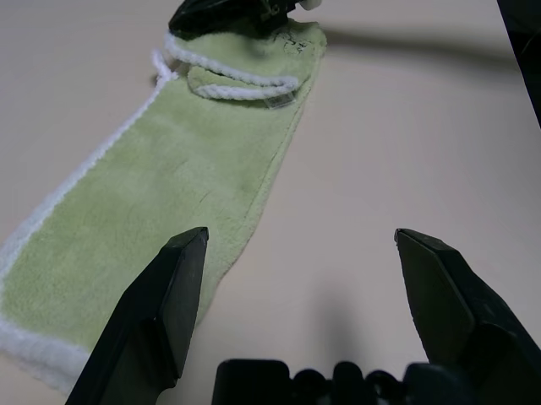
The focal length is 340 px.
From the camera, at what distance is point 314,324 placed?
170mm

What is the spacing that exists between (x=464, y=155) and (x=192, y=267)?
0.235 m

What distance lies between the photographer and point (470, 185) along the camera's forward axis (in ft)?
0.763

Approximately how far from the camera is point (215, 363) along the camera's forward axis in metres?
0.158

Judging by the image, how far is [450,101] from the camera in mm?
296

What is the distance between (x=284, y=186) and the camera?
22.9 cm

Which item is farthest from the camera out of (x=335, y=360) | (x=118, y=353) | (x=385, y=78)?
(x=385, y=78)

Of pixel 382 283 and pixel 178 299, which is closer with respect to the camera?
pixel 178 299

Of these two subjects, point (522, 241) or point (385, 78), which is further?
point (385, 78)

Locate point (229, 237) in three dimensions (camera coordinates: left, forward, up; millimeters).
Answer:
(24, 199, -19)

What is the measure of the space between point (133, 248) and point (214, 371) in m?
0.084

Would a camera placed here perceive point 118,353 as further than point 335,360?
No

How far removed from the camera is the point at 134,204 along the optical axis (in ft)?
0.692

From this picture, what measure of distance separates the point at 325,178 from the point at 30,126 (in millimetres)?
240

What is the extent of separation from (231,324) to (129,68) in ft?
0.902

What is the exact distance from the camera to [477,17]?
413mm

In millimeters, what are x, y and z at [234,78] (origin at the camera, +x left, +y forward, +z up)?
(30, 285, 109)

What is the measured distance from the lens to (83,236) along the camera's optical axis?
0.197m

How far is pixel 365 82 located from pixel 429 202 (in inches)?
5.81

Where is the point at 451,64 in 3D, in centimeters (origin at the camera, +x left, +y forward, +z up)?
(-18.7, 33.8, 14.6)

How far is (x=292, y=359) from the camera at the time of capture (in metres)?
0.160

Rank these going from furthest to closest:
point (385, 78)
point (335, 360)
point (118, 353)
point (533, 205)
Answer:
1. point (385, 78)
2. point (533, 205)
3. point (335, 360)
4. point (118, 353)

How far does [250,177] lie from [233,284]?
77 millimetres
